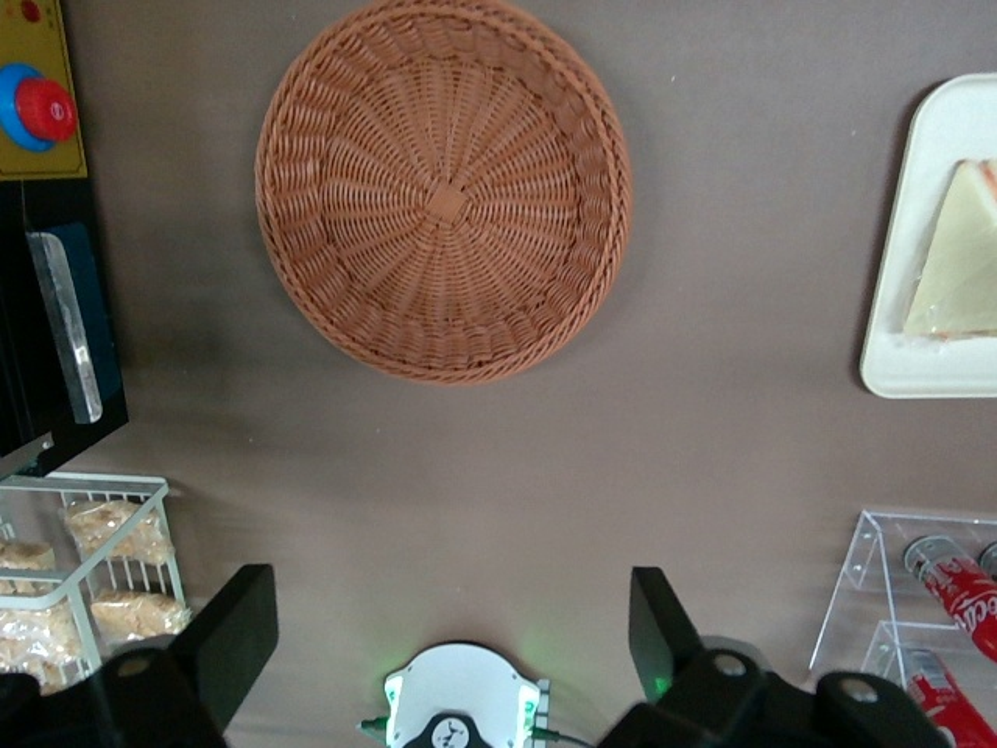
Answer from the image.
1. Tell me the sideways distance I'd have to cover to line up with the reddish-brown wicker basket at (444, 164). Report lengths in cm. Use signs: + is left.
+3.3
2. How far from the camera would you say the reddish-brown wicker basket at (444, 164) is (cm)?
49.4
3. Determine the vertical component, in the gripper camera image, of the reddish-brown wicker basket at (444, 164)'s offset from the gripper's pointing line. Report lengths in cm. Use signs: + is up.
+17.3
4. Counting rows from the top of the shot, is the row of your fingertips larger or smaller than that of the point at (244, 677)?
smaller
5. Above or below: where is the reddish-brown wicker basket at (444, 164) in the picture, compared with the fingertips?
above
